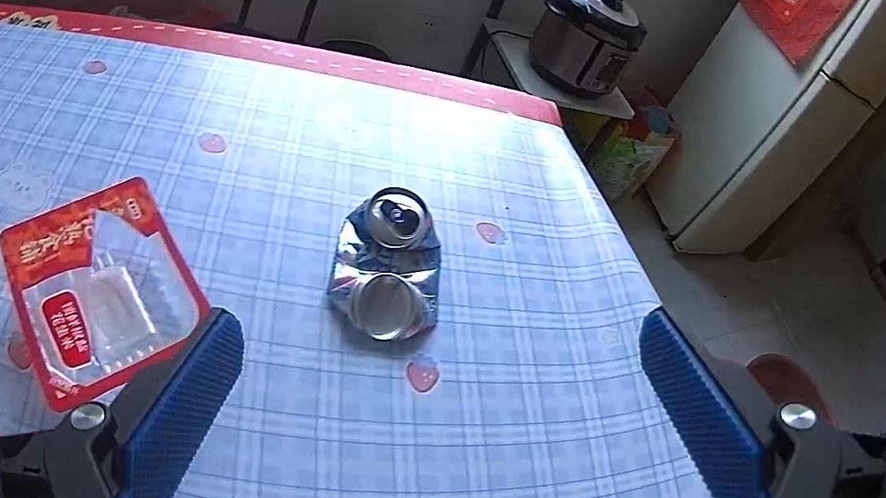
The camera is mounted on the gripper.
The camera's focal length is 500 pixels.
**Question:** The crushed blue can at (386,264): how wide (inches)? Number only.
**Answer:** 3.5

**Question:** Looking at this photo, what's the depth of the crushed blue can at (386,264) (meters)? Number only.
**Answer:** 0.388

